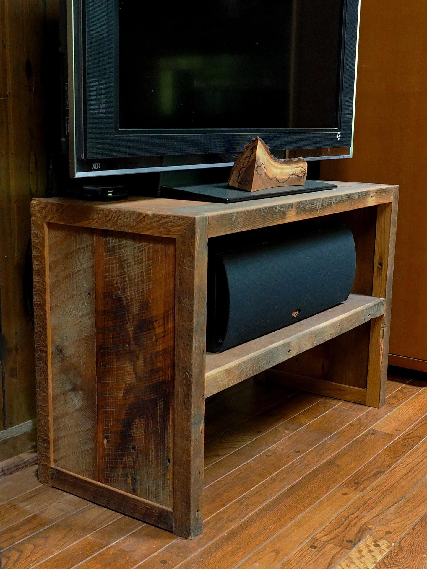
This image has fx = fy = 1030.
depth to the console lower shelf	11.7 feet.
distance between the black center channel speaker @ (274, 280) and the console lower shelf @ (287, 342)	0.7 feet.
camera range to the black center channel speaker	11.6 feet.
